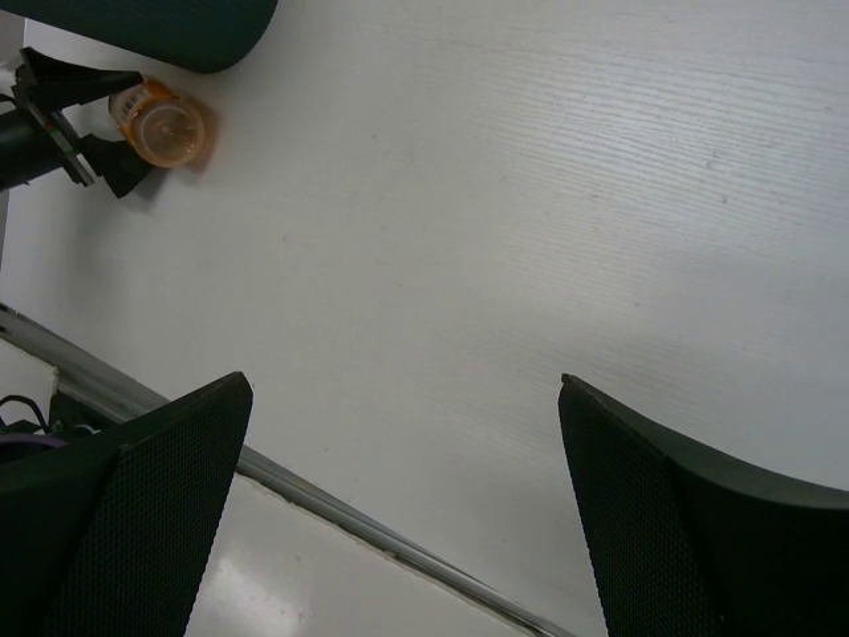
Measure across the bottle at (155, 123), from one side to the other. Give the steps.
Physical size ~ 6.1 cm
Edges: (133, 146), (180, 99)
Size in pixels = sqrt((180 - 133)**2 + (146 - 99)**2) = 66 px
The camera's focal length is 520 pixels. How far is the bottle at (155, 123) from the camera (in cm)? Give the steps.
Depth = focal length * physical size / size in pixels = 520 * 6.1 / 66 = 48.1 cm
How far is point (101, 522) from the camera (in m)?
0.082
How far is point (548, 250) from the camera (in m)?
0.362
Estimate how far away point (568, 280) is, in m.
0.357
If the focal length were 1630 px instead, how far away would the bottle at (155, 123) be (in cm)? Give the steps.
Depth = focal length * physical size / size in pixels = 1630 * 6.1 / 66 = 150.7 cm
